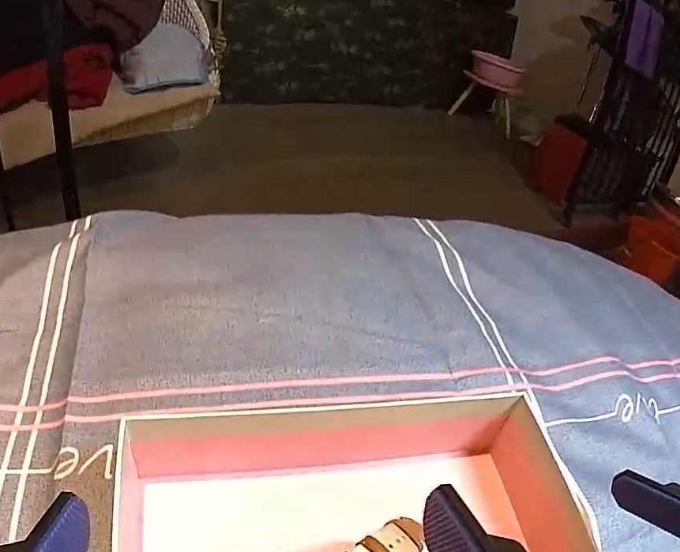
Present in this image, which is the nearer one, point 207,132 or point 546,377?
point 546,377

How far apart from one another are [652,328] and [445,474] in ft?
1.011

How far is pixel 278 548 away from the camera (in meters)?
0.192

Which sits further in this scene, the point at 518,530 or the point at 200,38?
the point at 200,38

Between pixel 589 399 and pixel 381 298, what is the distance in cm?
17.3

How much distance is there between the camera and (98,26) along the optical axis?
1200 millimetres

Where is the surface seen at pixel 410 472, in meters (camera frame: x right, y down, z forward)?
(0.040, 0.102, 0.241)

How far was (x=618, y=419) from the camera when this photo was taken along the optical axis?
300mm

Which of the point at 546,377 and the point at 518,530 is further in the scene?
the point at 546,377

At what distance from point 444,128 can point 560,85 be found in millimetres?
885

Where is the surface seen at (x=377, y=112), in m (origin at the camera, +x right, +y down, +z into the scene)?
(0.224, -0.897, 2.557)

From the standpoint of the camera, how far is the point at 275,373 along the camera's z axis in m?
0.281

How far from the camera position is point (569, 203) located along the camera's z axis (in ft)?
6.004

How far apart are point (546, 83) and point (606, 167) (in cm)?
108.9

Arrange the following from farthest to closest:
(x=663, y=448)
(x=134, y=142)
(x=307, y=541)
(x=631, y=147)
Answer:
(x=631, y=147) > (x=134, y=142) > (x=663, y=448) > (x=307, y=541)

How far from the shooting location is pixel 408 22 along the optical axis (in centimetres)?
244.3

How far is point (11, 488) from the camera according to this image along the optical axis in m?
0.189

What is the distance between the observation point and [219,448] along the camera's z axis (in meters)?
0.205

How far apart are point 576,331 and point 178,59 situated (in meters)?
1.324

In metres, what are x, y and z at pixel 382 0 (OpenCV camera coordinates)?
(0.284, -1.487, 2.304)

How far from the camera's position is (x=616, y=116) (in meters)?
1.750

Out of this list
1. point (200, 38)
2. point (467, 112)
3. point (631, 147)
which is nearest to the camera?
point (200, 38)

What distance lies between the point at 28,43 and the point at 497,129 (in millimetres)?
2545
